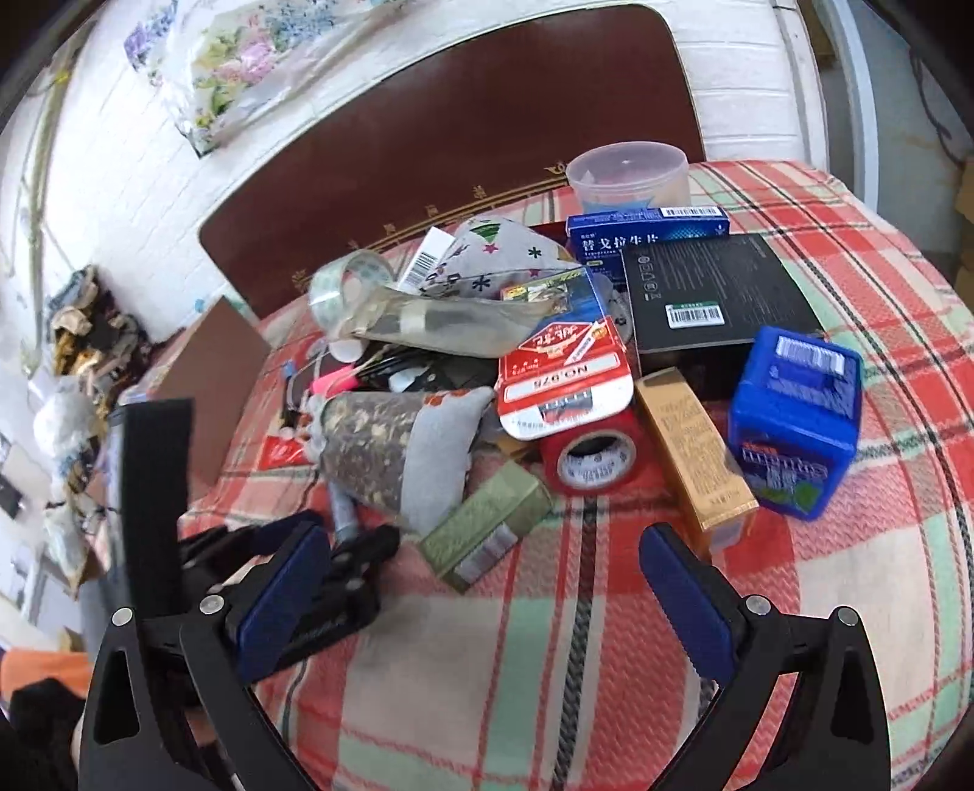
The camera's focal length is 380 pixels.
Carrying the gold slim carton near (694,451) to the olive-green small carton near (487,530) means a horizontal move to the left in the frame.
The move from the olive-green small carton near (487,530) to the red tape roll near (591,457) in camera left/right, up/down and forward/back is 4.8 cm to the right, 2.9 cm up and 1.5 cm forward.
